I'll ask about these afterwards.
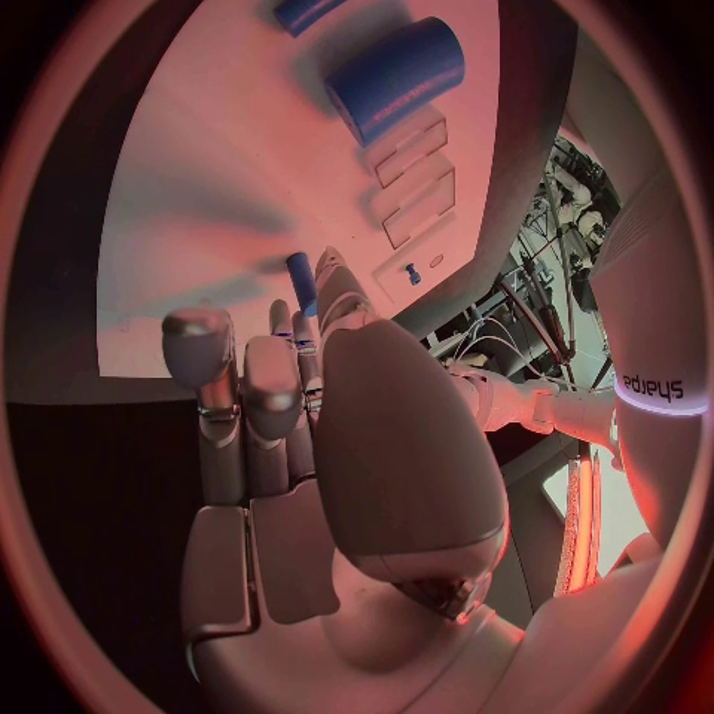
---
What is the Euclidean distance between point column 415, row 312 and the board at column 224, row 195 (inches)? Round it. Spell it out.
Sixteen inches

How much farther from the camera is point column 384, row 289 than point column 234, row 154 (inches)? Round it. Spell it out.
Seven inches

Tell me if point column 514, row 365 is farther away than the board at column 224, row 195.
Yes

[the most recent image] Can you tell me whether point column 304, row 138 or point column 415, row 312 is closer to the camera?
Point column 304, row 138

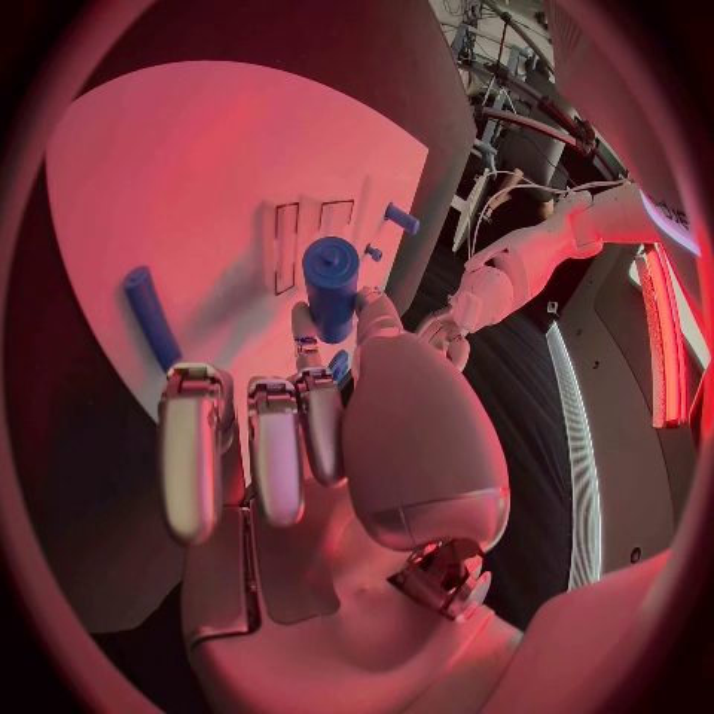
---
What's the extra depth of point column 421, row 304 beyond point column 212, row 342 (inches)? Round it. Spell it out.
Forty-six inches

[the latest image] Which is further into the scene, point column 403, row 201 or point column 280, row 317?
Point column 403, row 201

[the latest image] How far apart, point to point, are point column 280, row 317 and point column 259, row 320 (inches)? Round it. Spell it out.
One inch

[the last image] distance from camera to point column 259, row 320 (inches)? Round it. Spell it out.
Six inches

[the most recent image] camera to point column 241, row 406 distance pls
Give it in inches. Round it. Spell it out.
Seven inches

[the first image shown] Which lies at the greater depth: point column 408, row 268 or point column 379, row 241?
Point column 408, row 268

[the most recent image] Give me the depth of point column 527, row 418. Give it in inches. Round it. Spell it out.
Forty-three inches

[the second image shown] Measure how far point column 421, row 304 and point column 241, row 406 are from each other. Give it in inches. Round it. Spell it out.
Fifty-one inches

